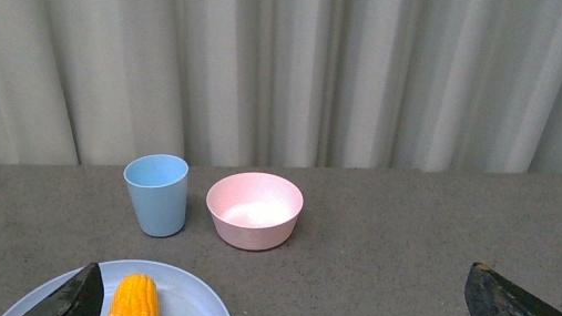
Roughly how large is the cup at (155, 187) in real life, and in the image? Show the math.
Real span ~ 10.5 cm
Opposite edges: (155, 154), (155, 236)
Span in pixels = 236 - 154 = 82 px
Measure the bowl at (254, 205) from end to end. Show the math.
Real span ~ 11.2 cm
Opposite edges: (210, 211), (299, 211)
Span in pixels = 299 - 210 = 89 px
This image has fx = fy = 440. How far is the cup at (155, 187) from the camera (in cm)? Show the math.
Depth = focal length * real span / span in pixels = 440 * 10.5 / 82 = 56.3 cm
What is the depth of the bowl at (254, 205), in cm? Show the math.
Depth = focal length * real span / span in pixels = 440 * 11.2 / 89 = 55.4 cm
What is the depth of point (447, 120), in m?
0.669
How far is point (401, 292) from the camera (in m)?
0.471
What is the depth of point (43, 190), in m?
0.651
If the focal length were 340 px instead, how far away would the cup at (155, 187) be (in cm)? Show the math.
Depth = focal length * real span / span in pixels = 340 * 10.5 / 82 = 43.5 cm
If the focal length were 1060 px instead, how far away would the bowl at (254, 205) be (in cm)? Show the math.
Depth = focal length * real span / span in pixels = 1060 * 11.2 / 89 = 133.4 cm
